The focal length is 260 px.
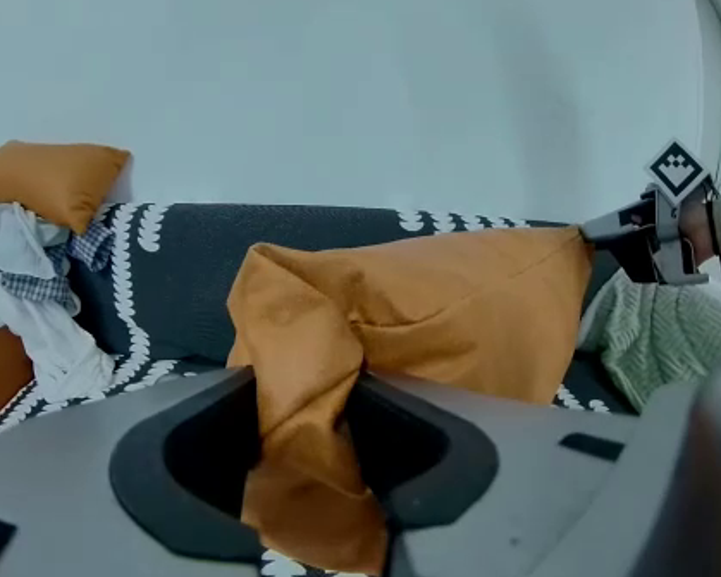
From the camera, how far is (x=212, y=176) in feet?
1.28

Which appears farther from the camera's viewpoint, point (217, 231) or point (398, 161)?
point (398, 161)

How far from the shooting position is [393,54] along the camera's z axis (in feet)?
1.16

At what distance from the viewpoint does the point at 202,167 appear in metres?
0.38

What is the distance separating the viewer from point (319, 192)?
0.45 metres

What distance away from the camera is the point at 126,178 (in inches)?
13.51

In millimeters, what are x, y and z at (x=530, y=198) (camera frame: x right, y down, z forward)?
(402, -188, 550)

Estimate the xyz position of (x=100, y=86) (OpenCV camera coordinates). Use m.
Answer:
(-0.479, -0.372, 0.239)

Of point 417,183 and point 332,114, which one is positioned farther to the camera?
point 417,183

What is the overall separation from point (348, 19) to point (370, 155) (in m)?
0.25

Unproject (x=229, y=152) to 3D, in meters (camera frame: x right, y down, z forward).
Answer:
(-0.225, -0.239, 0.377)

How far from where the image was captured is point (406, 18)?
0.32m

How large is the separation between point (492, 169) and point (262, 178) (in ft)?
1.53

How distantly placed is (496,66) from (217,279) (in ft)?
2.22

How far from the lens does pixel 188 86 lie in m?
0.30

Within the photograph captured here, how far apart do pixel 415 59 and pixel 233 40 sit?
1.082 ft

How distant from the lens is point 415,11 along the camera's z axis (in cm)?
31.7

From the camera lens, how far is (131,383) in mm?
336

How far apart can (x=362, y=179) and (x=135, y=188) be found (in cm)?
45.1

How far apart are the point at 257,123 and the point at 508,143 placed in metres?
0.51
